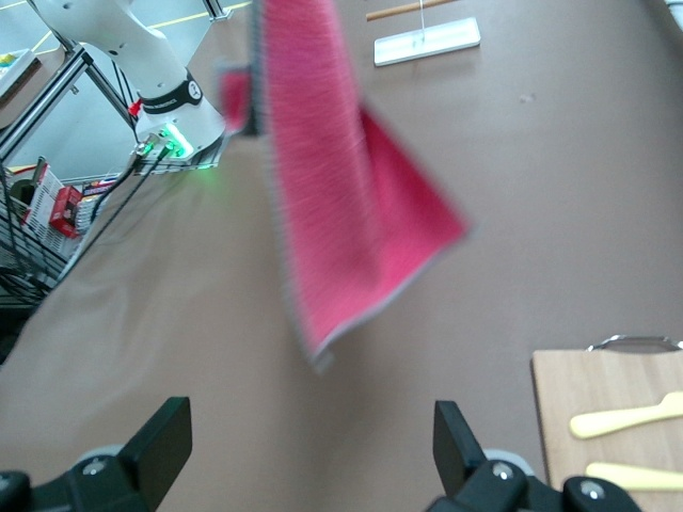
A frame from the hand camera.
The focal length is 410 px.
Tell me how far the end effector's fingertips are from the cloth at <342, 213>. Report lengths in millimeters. 116 mm, roughly.
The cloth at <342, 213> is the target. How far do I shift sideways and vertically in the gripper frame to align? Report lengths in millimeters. It's 10 mm right and 76 mm up.
